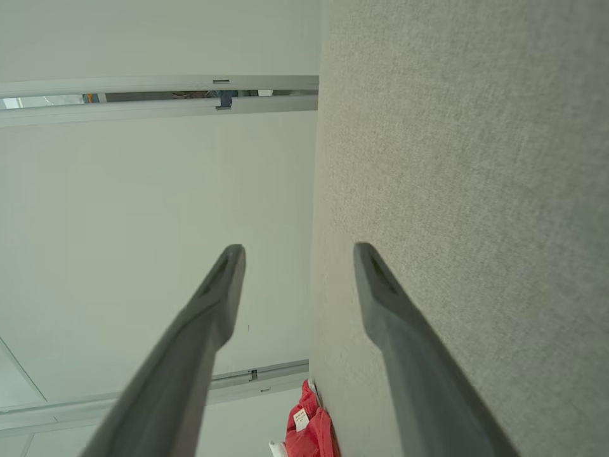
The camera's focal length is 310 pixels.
**Question:** Need to know the nearer one: the garment located at 311,425 or the point at 343,395.
**Answer:** point at 343,395

**Question:** Looking at this photo, is the point at 376,112 or the point at 216,419 farther from where the picture was taken?
**Answer:** point at 216,419

**Question:** How long would a straight line from the point at 376,112 to the point at 505,282 be (cm)? Leave out the unit.
**Answer:** 14.5

**Question:** Which one is less deep in the scene, the point at 55,422 or the point at 576,56?
**Answer:** point at 576,56

